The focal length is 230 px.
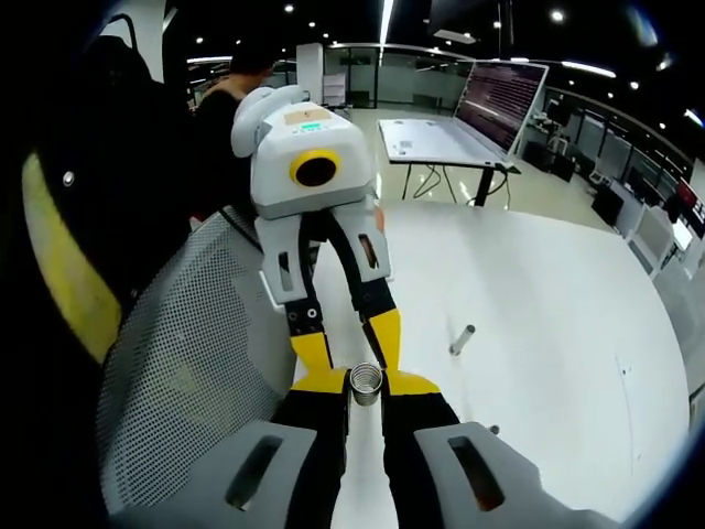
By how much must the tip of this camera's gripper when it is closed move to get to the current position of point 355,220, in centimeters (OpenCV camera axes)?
(-0.8, -9.6, 3.7)

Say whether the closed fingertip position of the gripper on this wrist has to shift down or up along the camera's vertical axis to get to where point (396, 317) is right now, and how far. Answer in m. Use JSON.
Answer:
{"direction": "up", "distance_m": 0.030}

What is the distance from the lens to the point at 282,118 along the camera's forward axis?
0.344 feet

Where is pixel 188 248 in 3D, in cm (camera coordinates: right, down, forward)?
(-16.7, -2.0, 18.1)

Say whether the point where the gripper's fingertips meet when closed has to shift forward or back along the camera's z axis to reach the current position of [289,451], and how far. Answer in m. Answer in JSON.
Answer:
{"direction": "back", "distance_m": 0.079}

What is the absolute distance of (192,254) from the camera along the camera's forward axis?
0.184m

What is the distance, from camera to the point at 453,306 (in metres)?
0.322

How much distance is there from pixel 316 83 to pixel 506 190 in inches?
183.63

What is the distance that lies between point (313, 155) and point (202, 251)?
0.545 ft

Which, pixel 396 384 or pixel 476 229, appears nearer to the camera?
pixel 396 384

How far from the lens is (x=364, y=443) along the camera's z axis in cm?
19.7

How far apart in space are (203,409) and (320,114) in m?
0.253

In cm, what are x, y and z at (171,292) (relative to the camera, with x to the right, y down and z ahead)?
(-17.2, 2.1, 15.9)

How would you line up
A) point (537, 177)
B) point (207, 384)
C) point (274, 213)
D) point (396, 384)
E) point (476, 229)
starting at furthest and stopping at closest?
point (537, 177)
point (476, 229)
point (207, 384)
point (274, 213)
point (396, 384)

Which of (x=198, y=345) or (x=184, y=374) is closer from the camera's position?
(x=184, y=374)

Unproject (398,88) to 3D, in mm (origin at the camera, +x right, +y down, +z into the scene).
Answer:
(836, -4104, 4102)

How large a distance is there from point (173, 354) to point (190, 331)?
0.096 feet

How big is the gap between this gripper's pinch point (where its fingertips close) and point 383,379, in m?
0.026

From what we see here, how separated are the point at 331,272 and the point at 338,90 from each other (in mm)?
5748

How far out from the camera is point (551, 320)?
0.293 metres

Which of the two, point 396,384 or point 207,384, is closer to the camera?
point 396,384

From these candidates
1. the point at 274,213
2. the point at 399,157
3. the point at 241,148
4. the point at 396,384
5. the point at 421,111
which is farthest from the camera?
the point at 421,111

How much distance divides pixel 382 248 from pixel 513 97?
477 millimetres

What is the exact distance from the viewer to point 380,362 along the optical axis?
14.4 cm

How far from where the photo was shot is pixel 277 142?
98 mm

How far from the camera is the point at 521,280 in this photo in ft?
1.170

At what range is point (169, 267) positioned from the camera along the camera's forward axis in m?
0.160
